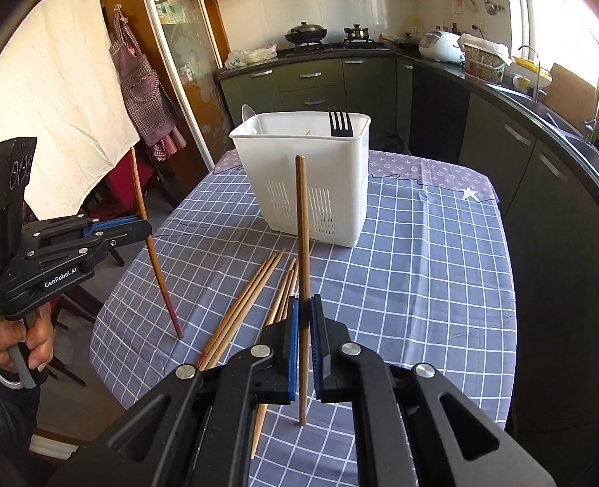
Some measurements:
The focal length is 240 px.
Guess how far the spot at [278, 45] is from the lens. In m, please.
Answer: Maybe 1.514 m.
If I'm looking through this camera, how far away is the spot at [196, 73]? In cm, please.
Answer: Approximately 110.4 cm.
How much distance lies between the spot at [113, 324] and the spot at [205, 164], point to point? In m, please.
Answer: Looks like 1.188 m.
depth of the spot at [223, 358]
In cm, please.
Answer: Estimated at 24.1 cm.
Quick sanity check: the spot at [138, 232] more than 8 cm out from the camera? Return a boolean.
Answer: True
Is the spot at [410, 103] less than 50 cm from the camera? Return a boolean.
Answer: False
